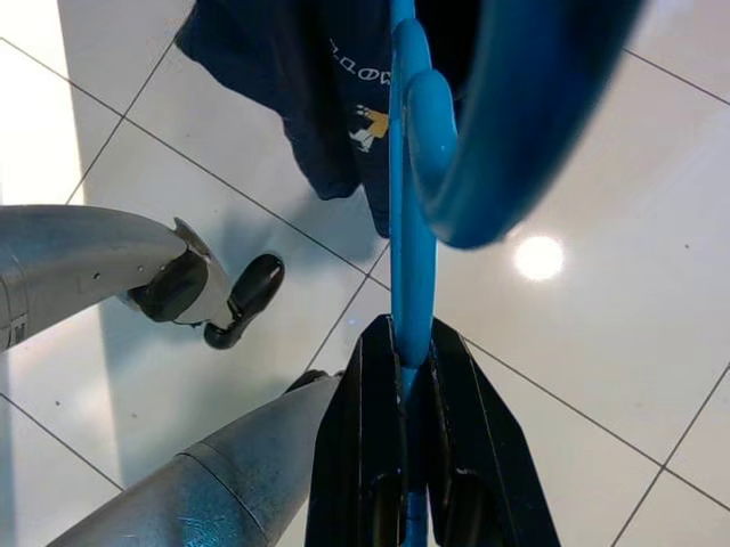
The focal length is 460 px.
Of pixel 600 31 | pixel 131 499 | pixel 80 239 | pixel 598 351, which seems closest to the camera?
pixel 600 31

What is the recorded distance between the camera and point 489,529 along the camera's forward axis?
63 mm

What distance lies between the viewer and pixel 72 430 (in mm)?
855

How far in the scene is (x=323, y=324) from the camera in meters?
0.790

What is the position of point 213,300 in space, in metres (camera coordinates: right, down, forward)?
(-0.184, 0.041, 0.562)

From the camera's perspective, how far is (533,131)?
0.065 m

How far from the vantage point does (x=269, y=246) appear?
814mm

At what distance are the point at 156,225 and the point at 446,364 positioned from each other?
0.416 m

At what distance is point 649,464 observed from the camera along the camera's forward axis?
2.403 feet

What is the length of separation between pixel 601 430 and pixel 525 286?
25.8 cm

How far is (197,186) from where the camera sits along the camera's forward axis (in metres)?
0.839

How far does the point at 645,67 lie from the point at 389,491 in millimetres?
929

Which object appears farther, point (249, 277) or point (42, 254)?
point (249, 277)

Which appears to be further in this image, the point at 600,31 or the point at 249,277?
the point at 249,277

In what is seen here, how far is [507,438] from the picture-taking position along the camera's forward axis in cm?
7.1

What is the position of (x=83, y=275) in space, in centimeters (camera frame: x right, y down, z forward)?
(-20.7, 0.6, 33.8)

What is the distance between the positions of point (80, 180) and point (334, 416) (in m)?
0.979

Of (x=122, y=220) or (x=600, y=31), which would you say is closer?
(x=600, y=31)

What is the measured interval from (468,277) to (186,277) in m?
0.464

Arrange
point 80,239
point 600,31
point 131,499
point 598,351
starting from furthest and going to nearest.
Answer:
point 598,351, point 80,239, point 131,499, point 600,31

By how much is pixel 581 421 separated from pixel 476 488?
30.93 inches

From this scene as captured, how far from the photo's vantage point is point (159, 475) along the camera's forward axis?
0.812 feet

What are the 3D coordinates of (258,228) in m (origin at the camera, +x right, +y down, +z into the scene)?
(-0.189, -0.067, 0.818)
